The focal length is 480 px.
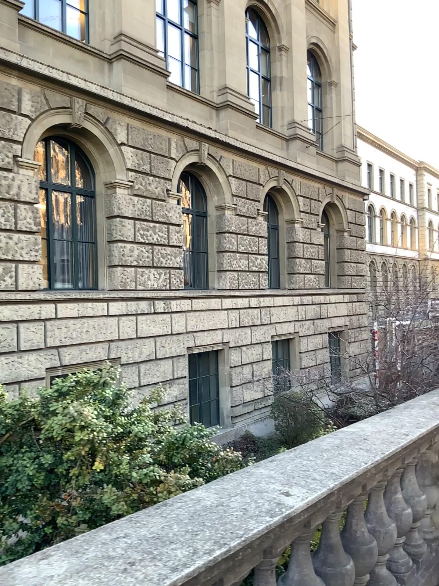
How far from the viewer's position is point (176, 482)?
2.14 metres

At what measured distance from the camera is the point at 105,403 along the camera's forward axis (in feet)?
8.38

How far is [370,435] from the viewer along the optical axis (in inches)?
89.4

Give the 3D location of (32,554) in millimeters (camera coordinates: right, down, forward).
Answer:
(-463, 662, 1202)

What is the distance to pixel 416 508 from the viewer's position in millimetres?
2916

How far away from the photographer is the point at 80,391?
95.3 inches

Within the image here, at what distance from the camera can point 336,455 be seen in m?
1.96

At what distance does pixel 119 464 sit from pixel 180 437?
36cm

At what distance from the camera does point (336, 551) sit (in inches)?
81.2

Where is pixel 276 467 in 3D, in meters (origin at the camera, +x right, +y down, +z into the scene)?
(0.22, 0.68, 1.82)

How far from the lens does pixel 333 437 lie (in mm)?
2242

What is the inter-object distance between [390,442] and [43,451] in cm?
166

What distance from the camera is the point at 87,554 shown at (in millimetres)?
1145

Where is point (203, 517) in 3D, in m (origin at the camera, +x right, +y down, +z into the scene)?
(-0.04, 0.65, 1.36)
